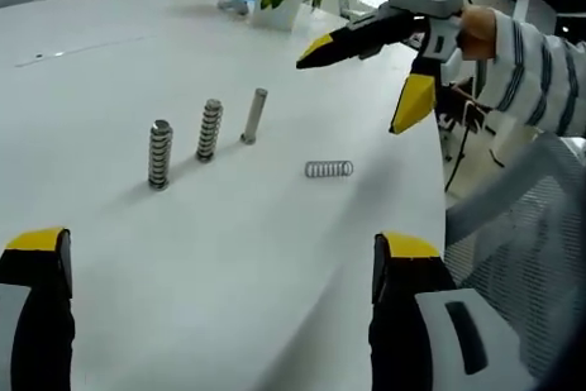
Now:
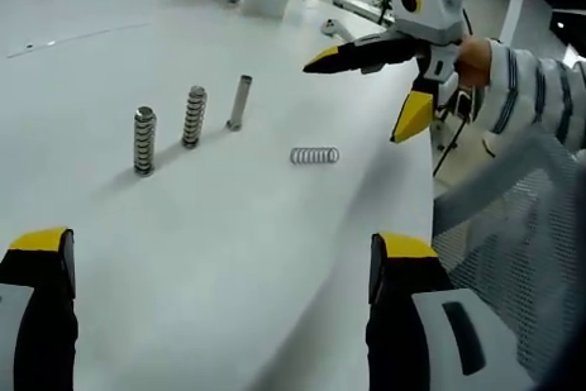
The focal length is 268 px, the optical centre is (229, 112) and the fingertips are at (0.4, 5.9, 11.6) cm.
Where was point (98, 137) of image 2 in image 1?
[110, 149]
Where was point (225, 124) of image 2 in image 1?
[240, 138]
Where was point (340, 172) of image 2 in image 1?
[353, 184]
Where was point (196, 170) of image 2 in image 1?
[211, 183]
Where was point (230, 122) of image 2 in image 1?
[245, 135]
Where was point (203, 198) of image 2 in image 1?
[218, 212]
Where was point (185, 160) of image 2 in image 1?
[199, 173]
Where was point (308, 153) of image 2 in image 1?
[322, 167]
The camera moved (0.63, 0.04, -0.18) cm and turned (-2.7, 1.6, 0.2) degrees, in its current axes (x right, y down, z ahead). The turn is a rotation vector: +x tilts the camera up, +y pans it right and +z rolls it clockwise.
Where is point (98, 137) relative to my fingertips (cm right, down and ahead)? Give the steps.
In image 1: (110, 149)
Lens distortion: too large to triangulate
Depth ≈ 22.5 cm
Right of the camera ≈ -12.1 cm
Down from the camera ≈ 2.3 cm
Offset = (right, down, depth) - fingertips = (-12.1, 2.3, 22.5) - (0.4, 5.9, 11.6) = (-12.5, -3.6, 10.9) cm
Between the fingers? no
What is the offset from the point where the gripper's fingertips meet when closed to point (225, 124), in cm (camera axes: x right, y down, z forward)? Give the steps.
In image 1: (240, 138)
Lens distortion: small
Without the rotation = (240, 138) rotated by (2.7, -1.6, -0.2) degrees = (233, 125)
Parallax in x = 233 - 225 = 8 px, too small to triangulate
Depth ≈ 28.2 cm
Right of the camera = (x - centre x) * depth / focal length = (225 - 229) * 28.2 / 268 = -0.4 cm
Down from the camera = (y - centre y) * depth / focal length = (124 - 112) * 28.2 / 268 = 1.3 cm
Offset = (right, down, depth) - fingertips = (-0.4, 1.3, 28.2) - (0.4, 5.9, 11.6) = (-0.8, -4.6, 16.6) cm
Between the fingers? no
